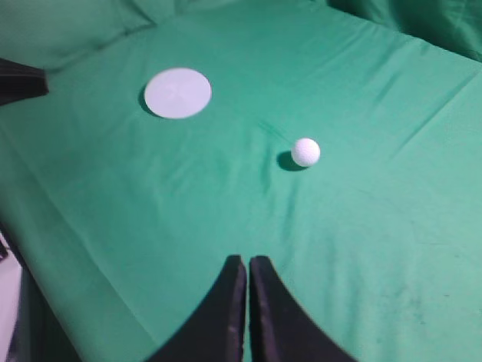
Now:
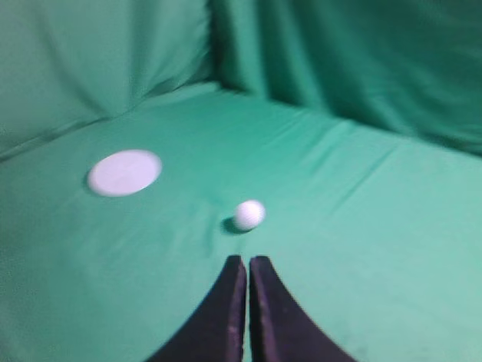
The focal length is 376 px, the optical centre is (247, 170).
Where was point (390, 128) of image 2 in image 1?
[468, 52]
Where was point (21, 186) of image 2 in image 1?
[78, 102]
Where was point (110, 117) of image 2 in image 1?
[157, 24]
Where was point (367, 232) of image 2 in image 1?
[428, 177]
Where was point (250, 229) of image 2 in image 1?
[307, 167]
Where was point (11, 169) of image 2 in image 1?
[66, 82]
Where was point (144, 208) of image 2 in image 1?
[200, 135]
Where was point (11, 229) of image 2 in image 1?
[77, 149]
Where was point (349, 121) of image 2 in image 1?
[419, 40]
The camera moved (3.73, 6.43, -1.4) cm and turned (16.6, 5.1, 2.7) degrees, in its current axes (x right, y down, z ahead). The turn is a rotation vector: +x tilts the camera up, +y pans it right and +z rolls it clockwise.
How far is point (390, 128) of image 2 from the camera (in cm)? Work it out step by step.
Match in image 1: (468, 52)
Lens distortion: small
With the camera's turn undone = (468, 52) rotated by (-16.6, -5.1, -2.7) degrees = (413, 159)
Parallax in y = 159 - 128 = 31 px
Pixels from centre = 159 - 170 = -11 px
Depth = (focal length · move down - pixels from centre · move ahead) / parallax = (376 · 6.43 - (-11) · (-1.4)) / 31 = (2417.68 - 15.4) / 31 = 2402.28 / 31 = 77.5 cm
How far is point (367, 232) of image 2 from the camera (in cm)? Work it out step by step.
Match in image 1: (428, 177)
Lens distortion: small
With the camera's turn undone = (428, 177) rotated by (-16.6, -5.1, -2.7) degrees = (398, 279)
Parallax in y = 279 - 232 = 47 px
Pixels from centre = 279 - 170 = 109 px
Depth = (focal length · move down - pixels from centre · move ahead) / parallax = (376 · 6.43 - 109 · (-1.4)) / 47 = (2417.68 - (-152.6)) / 47 = 2570.28 / 47 = 54.7 cm
